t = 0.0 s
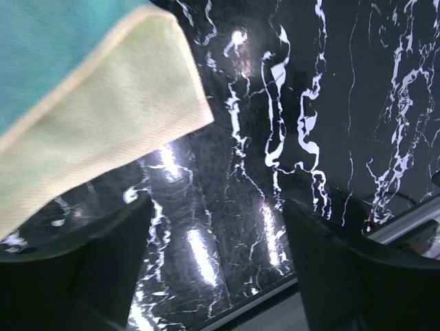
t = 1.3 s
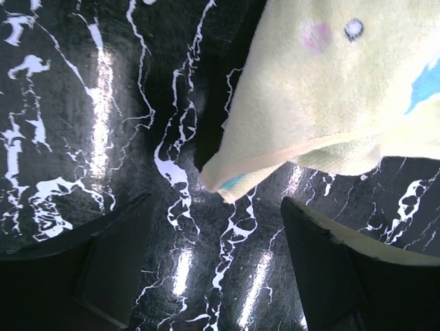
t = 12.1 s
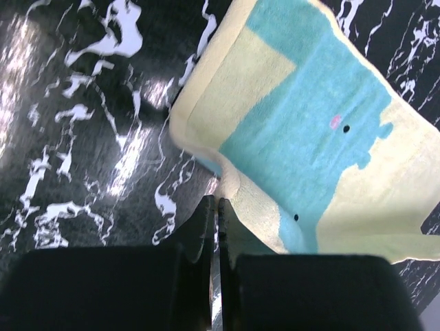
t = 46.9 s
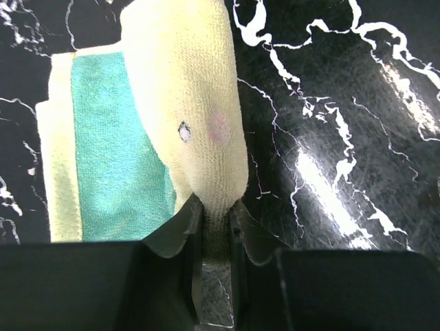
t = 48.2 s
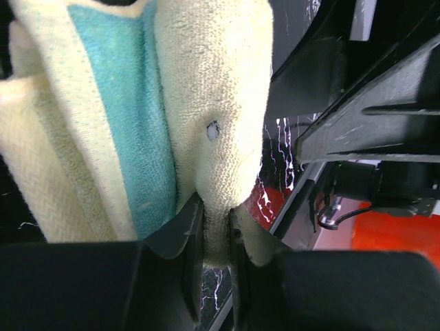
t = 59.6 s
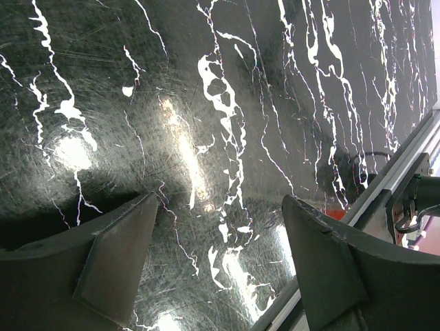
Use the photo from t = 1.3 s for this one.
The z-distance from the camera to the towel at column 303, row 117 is 14.3 cm.
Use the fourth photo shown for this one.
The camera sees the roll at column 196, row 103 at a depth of 11.5 cm.
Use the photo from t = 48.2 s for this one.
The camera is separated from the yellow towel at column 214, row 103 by 11.5 cm.
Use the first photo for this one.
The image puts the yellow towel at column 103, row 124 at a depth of 18.4 cm.
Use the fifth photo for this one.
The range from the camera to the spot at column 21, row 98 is 8.8 cm.
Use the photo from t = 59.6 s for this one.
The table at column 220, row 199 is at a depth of 18.8 cm.
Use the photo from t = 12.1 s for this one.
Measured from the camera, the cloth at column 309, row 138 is 26.9 cm away.
